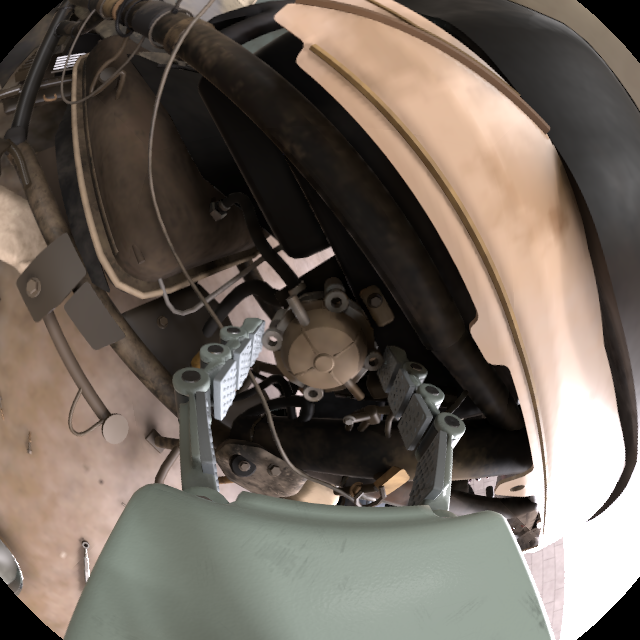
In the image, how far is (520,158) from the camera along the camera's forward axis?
0.171 ft

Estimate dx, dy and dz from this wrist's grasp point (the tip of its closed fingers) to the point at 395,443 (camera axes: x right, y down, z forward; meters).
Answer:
(0.055, 0.071, 0.018)

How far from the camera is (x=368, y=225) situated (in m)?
0.11

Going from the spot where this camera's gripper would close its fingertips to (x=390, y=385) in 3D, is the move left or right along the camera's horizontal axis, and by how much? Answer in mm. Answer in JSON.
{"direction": "right", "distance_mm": 41}

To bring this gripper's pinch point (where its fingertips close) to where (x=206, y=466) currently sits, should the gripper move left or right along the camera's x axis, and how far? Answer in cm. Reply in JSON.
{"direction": "left", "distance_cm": 3.2}

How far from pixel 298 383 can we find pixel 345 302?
66 mm

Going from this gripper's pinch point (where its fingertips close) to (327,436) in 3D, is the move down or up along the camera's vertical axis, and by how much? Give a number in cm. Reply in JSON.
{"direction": "down", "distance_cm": 7.3}

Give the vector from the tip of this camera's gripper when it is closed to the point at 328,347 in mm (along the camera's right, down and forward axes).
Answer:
(3, -8, -9)

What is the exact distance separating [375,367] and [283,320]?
0.220 feet

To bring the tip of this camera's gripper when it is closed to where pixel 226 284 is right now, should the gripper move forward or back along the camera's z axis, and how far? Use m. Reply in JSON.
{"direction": "forward", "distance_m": 0.063}

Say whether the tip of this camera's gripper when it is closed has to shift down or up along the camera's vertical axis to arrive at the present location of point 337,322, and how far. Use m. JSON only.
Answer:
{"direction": "up", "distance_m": 0.022}

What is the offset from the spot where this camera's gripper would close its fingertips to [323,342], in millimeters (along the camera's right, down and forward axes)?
(0, -11, -10)

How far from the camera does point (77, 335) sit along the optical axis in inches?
11.30

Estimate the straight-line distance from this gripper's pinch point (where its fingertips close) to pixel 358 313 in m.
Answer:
0.03

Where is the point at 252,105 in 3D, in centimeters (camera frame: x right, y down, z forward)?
(-3.5, -11.2, 9.2)

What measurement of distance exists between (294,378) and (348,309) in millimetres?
60

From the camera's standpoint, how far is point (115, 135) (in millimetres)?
130

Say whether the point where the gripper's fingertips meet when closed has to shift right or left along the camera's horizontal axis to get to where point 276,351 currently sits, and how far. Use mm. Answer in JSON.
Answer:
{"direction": "left", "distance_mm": 30}

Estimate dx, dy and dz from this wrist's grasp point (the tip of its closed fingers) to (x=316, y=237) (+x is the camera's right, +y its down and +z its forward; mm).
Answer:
(-5, -81, 20)

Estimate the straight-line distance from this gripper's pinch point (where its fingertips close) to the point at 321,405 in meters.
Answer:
0.21
